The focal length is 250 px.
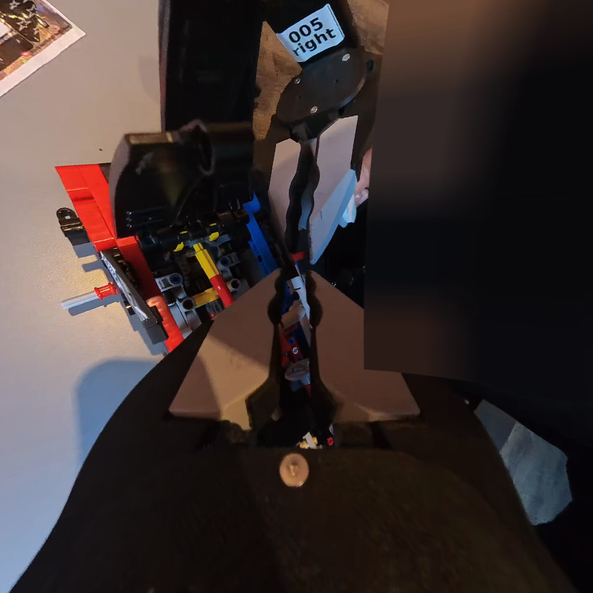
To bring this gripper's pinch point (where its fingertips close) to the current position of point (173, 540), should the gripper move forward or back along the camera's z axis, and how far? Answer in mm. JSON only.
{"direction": "back", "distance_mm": 111}

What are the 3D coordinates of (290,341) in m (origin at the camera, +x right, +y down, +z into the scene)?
(-0.004, 0.028, 0.155)

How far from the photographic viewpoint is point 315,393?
74 mm

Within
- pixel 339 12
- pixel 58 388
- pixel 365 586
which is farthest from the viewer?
pixel 339 12

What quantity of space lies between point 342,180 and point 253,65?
0.075m

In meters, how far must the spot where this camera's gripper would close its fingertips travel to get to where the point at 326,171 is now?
0.074

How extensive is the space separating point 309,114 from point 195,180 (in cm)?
14.1

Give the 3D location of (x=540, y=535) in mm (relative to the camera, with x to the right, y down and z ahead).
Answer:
(226, 222, 231)

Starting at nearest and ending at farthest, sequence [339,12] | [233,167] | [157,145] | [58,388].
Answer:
[157,145] → [233,167] → [58,388] → [339,12]

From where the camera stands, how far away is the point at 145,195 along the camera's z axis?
8.6 centimetres

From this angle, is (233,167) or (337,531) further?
(233,167)

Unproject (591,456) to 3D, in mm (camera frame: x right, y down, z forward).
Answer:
(266, 144, 225)

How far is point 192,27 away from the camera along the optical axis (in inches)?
3.87

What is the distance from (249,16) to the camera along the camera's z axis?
0.340 feet

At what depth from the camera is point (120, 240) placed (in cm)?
12.0

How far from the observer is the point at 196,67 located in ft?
0.356

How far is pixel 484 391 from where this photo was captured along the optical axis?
28.3 cm

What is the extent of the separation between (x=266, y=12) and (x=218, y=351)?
20.7cm

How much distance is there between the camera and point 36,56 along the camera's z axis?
0.145 meters

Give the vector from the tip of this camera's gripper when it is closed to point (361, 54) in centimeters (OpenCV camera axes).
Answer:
(4.5, -15.3, 2.1)

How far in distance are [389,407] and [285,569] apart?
0.040m

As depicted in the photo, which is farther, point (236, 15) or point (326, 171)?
point (326, 171)

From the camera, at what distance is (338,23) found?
0.536 ft

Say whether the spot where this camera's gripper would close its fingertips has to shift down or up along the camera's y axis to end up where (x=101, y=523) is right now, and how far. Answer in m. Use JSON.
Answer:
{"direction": "down", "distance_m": 0.054}

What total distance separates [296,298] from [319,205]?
6.3cm

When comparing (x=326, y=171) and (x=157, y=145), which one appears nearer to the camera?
(x=157, y=145)

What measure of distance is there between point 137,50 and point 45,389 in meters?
0.229
